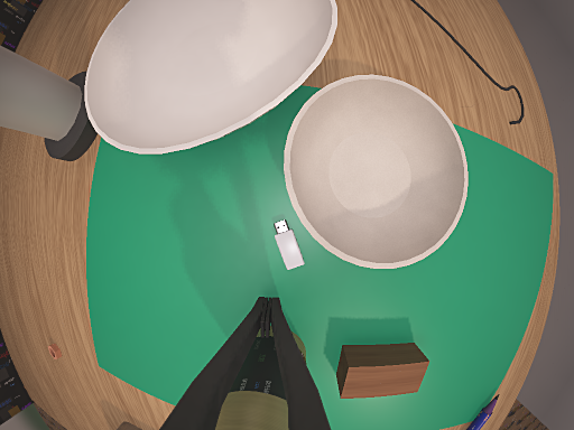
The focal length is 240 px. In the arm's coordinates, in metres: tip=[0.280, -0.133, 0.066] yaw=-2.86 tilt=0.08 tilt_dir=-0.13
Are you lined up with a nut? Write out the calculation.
Nut: at (55, 351)
Spot straight below the gripper: (269, 302)
Offset right in the picture ≈ -0.281 m
Offset up in the picture ≈ -0.119 m
Picture right, in the arm's axes = (cos(yaw), sin(yaw)) = (cos(-2.86), sin(-2.86)) = (-0.961, -0.278)
Picture up, in the arm's axes = (-sin(yaw), cos(yaw)) = (0.278, -0.961)
Move = offset right * picture right + offset up * picture up = -0.281 * (-0.961, -0.278) + (-0.119) * (0.278, -0.961) = (0.237, 0.192) m
Target = tip + move = (0.280, -0.133) + (0.237, 0.192) = (0.517, 0.059) m
Distance to move = sqrt(0.237^2 + 0.192^2) = 0.305 m
Lined up (within 0.02 m)? 0.305 >= 0.02, so no
